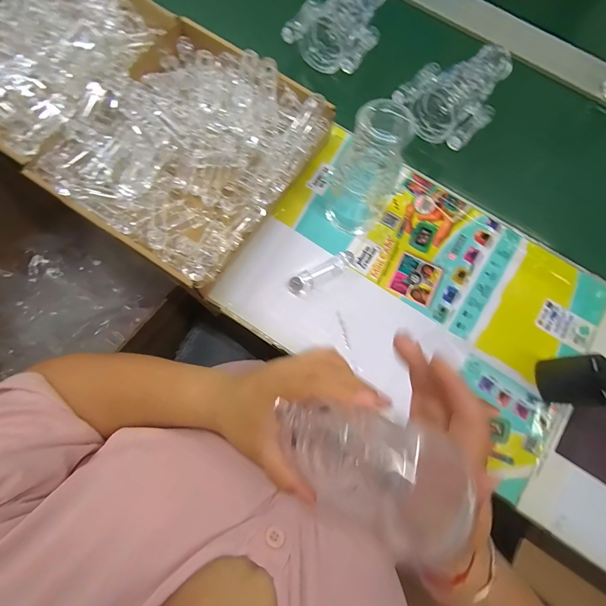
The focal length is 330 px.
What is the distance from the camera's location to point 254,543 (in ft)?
0.783

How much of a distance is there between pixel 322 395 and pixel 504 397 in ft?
1.082

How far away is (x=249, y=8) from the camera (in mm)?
733

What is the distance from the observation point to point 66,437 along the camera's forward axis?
273 millimetres

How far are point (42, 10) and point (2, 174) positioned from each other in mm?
284

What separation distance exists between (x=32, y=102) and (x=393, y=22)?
23.20 inches

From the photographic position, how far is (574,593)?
0.674 meters

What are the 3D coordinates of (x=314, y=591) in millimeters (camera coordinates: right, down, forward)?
(8, 196, 224)

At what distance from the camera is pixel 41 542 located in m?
0.189

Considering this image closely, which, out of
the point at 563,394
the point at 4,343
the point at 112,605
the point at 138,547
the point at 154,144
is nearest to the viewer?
the point at 112,605

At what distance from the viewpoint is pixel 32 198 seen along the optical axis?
683mm

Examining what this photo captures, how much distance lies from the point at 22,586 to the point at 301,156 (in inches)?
18.15

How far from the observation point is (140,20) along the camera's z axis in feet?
1.635

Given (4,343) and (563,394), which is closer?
(563,394)

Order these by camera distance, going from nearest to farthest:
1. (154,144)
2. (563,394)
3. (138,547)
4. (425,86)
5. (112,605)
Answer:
(112,605) → (138,547) → (563,394) → (154,144) → (425,86)

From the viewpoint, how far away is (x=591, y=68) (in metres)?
0.690

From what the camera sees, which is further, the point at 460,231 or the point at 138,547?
the point at 460,231

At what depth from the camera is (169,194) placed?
453 millimetres

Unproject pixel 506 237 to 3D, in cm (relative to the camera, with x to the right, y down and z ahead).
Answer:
(29.5, -9.5, 47.9)

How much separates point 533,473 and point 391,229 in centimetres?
35.8

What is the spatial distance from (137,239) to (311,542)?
40.2 cm

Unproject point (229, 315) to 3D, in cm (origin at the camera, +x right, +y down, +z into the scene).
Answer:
(-9.8, 1.7, 44.4)
